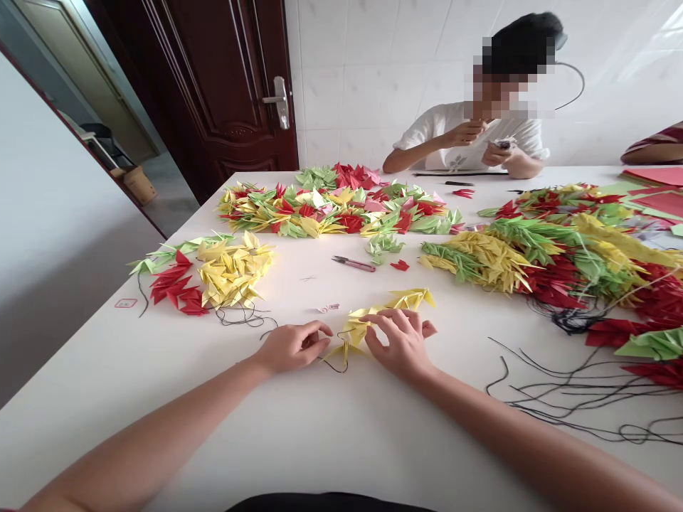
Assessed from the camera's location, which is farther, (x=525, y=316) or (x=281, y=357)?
(x=525, y=316)

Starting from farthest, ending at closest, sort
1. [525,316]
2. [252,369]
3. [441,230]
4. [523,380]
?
[441,230] > [525,316] > [523,380] > [252,369]

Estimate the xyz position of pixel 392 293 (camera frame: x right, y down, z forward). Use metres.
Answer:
(0.096, 0.097, 0.451)

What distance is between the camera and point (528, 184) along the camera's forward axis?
0.942m

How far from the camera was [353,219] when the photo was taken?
0.629 meters

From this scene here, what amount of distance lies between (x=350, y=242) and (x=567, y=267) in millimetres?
399

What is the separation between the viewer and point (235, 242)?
56.9 cm

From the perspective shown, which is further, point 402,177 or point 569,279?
point 402,177

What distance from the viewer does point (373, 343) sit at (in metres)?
0.336

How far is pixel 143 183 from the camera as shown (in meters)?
2.352

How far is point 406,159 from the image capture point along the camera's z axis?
93.8 centimetres

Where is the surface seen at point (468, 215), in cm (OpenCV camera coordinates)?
(37.6, -16.0, 74.1)

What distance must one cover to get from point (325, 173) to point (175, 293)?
0.755m

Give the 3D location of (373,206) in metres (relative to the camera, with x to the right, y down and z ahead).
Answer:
(0.087, -0.187, 0.668)

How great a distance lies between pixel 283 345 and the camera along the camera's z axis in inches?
11.96

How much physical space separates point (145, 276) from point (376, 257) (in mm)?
540

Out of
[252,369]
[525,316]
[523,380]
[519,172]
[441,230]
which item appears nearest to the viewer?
[252,369]

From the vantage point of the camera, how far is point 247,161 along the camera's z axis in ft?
5.567

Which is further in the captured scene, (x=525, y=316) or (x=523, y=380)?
(x=525, y=316)

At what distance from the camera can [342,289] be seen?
46.2cm

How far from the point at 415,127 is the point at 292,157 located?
1111mm

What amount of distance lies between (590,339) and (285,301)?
0.518 meters

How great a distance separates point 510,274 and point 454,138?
0.569m
